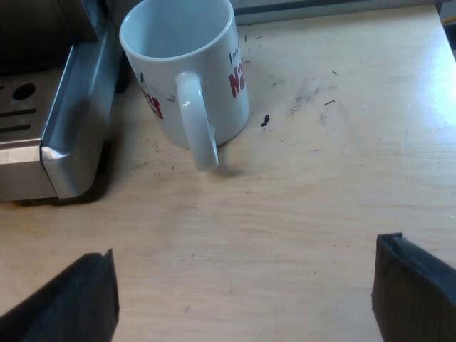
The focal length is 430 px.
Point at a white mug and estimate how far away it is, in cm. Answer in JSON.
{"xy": [179, 43], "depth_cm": 35.9}
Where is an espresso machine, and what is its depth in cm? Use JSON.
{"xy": [60, 51], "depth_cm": 37.7}
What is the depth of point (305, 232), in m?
0.305
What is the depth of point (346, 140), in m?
0.347
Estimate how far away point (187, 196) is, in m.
0.339
